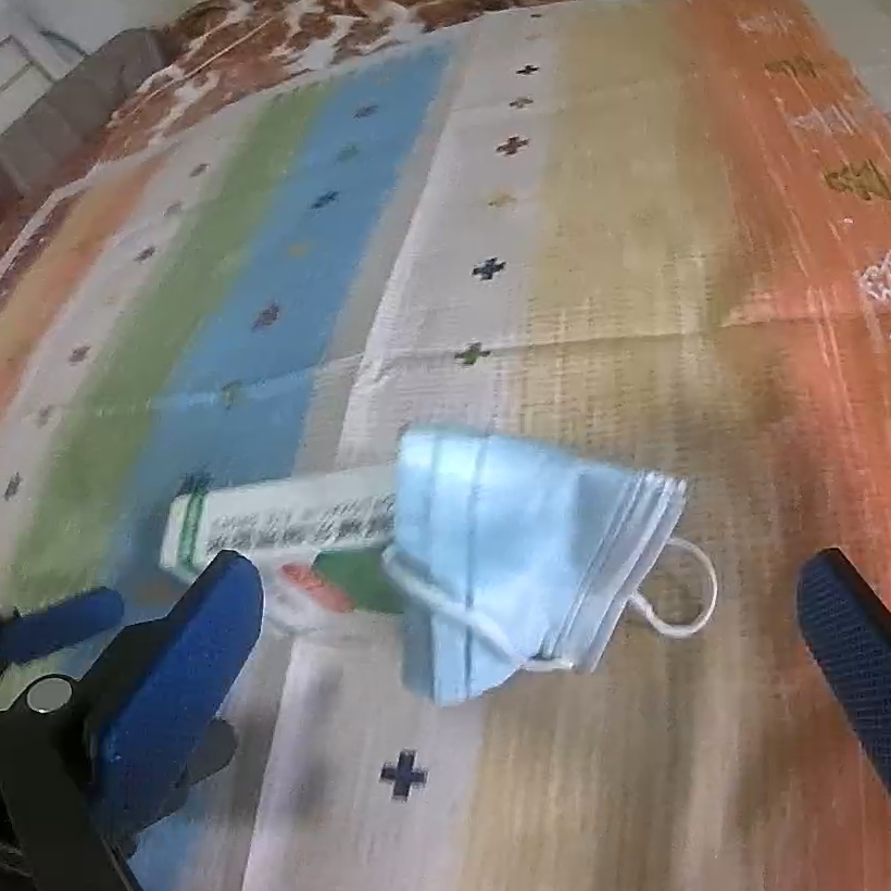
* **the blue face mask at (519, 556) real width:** 7.2 cm
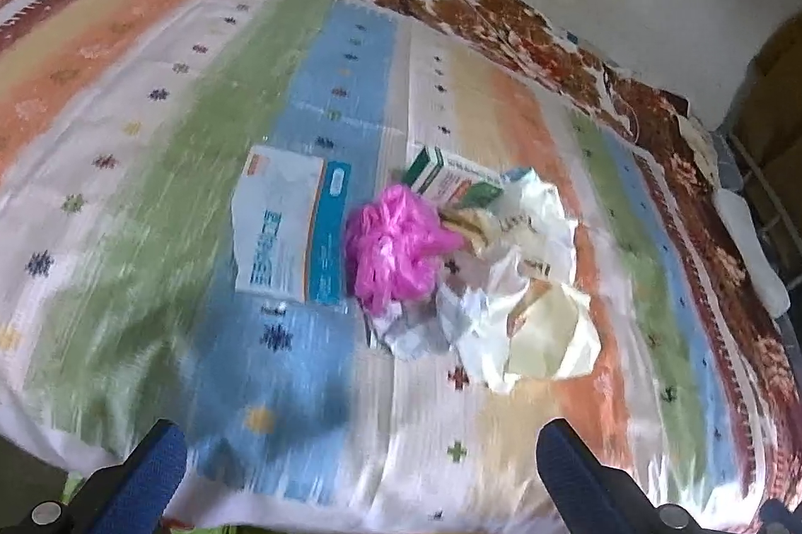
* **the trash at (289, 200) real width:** 9.3 cm
